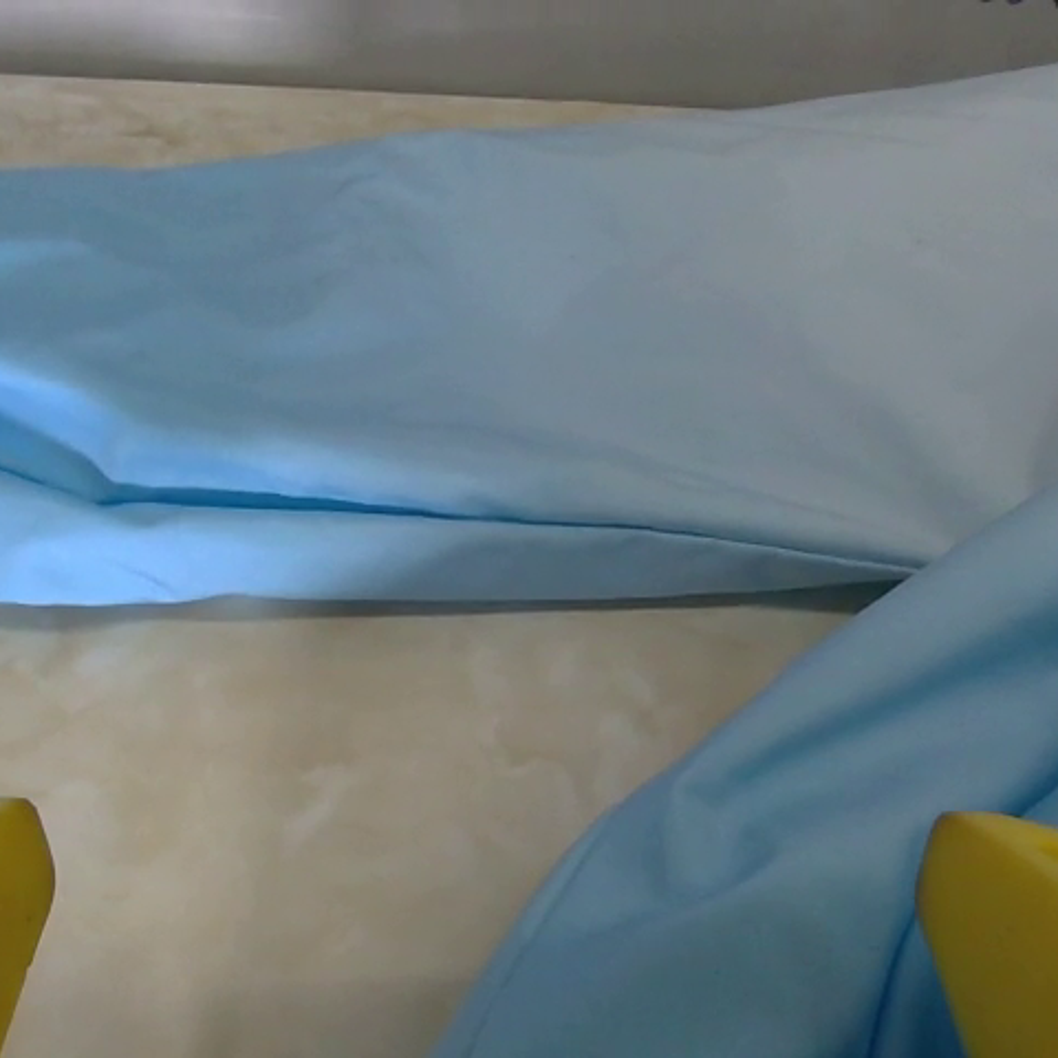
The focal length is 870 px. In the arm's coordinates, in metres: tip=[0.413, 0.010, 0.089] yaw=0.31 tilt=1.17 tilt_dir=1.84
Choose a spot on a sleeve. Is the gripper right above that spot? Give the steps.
Sleeve: at (450, 375)
Spot straight below the gripper: (441, 1014)
Gap right in the image ≈ -0.005 m
Gap up in the image ≈ 0.137 m
Image right, in the arm's axes = (cos(yaw), sin(yaw)) = (cos(0.31), sin(0.31)) = (0.952, 0.305)
Image up, in the arm's axes = (-sin(yaw), cos(yaw)) = (-0.305, 0.952)
Move = gap right · image right + gap up · image up = -0.005 · (0.952, 0.305) + 0.137 · (-0.305, 0.952) = (-0.047, 0.129) m
Goal = tip + move = (0.413, 0.010) + (-0.047, 0.129) = (0.366, 0.139) m
Length of the move = √((-0.047)² + 0.129²) = 0.137 m
Lined up (within 0.02 m)? 0.137 ≥ 0.02, so no
